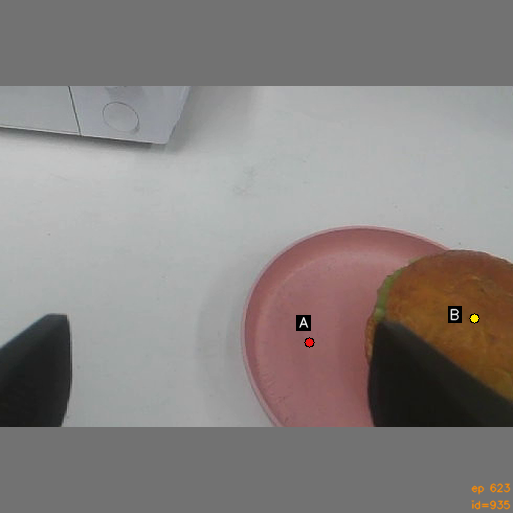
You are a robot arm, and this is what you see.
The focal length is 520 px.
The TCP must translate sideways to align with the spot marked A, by 7 centimetres to the right.
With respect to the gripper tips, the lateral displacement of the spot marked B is 14 centimetres to the right.
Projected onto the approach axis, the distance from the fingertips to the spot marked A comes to 22 centimetres.
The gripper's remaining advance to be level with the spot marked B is 15 centimetres.
